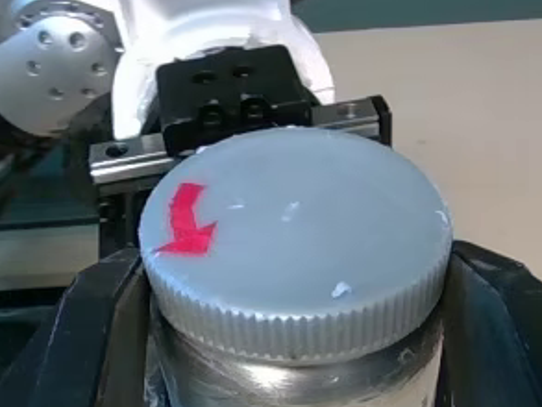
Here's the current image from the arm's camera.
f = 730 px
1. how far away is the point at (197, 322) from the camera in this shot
Roughly 109 mm
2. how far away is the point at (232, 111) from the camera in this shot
Roughly 168 mm
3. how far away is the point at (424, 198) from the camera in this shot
Roughly 122 mm
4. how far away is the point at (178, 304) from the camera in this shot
Roughly 110 mm
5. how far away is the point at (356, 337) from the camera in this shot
Roughly 107 mm
